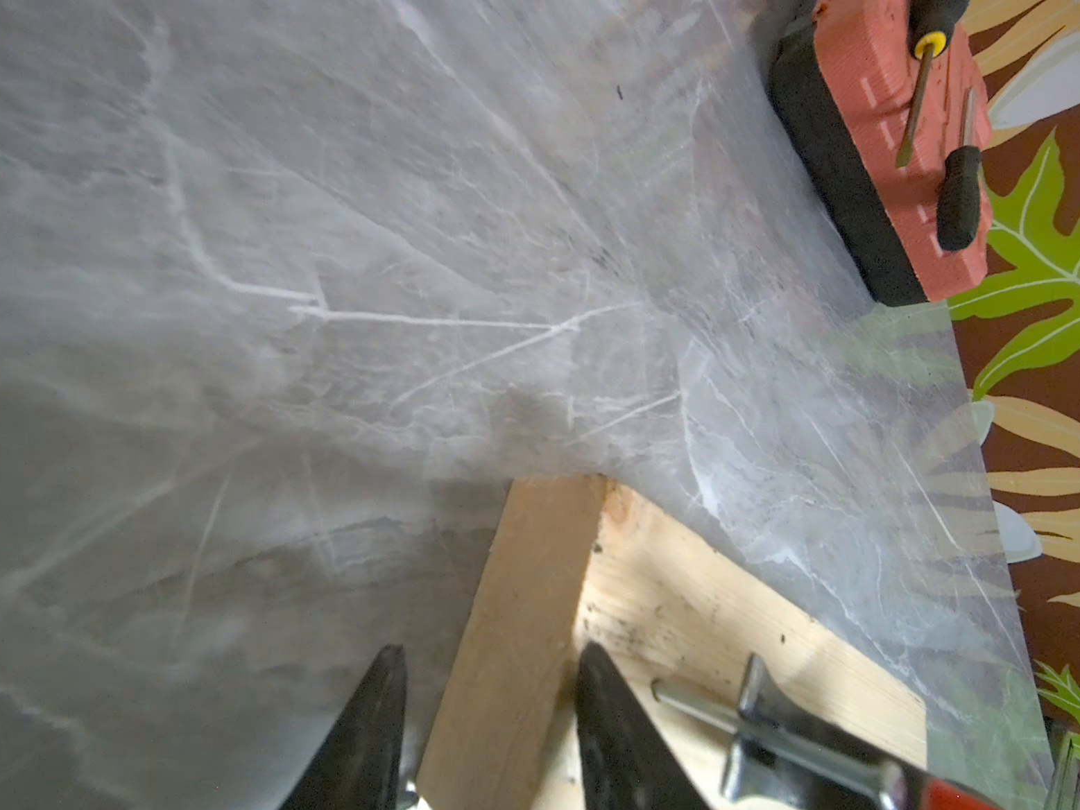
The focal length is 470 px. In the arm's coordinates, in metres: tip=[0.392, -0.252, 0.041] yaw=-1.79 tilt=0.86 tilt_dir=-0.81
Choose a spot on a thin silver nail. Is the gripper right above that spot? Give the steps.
Thin silver nail: pixel (687, 703)
Going straight down, the gripper lands at: (420, 642)
Error right in the image ~ 0.046 m
Error up in the image ~ -0.009 m
Image right, in the arm's axes = (cos(yaw), sin(yaw)) = (cos(-1.79), sin(-1.79)) = (-0.217, -0.976)
Image up, in the arm's axes = (-sin(yaw), cos(yaw)) = (0.976, -0.217)
Move = error right * image right + error up * image up = 0.046 * (-0.217, -0.976) + (-0.009) * (0.976, -0.217) = (-0.019, -0.043) m
Target = tip + move = (0.392, -0.252) + (-0.019, -0.043) = (0.373, -0.295) m
Distance to move = sqrt((-0.019)**2 + (-0.043)**2) = 0.047 m
Lined up (within 0.02 m)? 0.047 >= 0.02, so no
